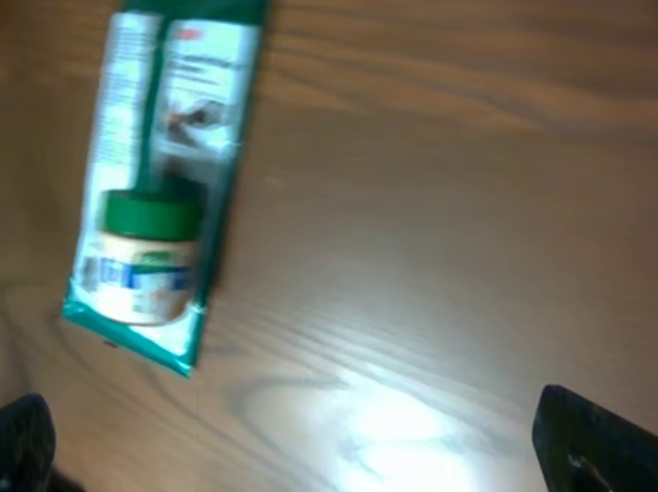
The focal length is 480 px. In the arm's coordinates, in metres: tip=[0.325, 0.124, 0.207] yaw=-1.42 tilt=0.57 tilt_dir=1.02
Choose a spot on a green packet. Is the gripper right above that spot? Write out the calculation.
Green packet: pixel (185, 37)
Going straight down, the gripper lands at: (444, 292)
Gap right in the picture ≈ -0.176 m
Gap up in the picture ≈ 0.171 m
Picture right, in the arm's axes = (cos(yaw), sin(yaw)) = (cos(-1.42), sin(-1.42)) = (0.150, -0.989)
Picture up, in the arm's axes = (-sin(yaw), cos(yaw)) = (0.989, 0.150)
Move = gap right × picture right + gap up × picture up = -0.176 × (0.150, -0.989) + 0.171 × (0.989, 0.150) = (0.143, 0.200) m
New position = tip + move = (0.325, 0.124) + (0.143, 0.200) = (0.468, 0.324) m
Length of the move = √(0.143² + 0.200²) = 0.246 m
Lined up (within 0.02 m)? 0.246 ≥ 0.02, so no
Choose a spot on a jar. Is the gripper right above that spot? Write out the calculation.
Jar: pixel (151, 220)
Going straight down, the gripper lands at: (444, 292)
Gap right in the picture ≈ -0.170 m
Gap up in the picture ≈ 0.042 m
Picture right, in the arm's axes = (cos(yaw), sin(yaw)) = (cos(-1.42), sin(-1.42)) = (0.150, -0.989)
Picture up, in the arm's axes = (-sin(yaw), cos(yaw)) = (0.989, 0.150)
Move = gap right × picture right + gap up × picture up = -0.170 × (0.150, -0.989) + 0.042 × (0.989, 0.150) = (0.016, 0.174) m
New position = tip + move = (0.325, 0.124) + (0.016, 0.174) = (0.341, 0.298) m
Length of the move = √(0.016² + 0.174²) = 0.175 m
Lined up (within 0.02 m)? 0.175 ≥ 0.02, so no
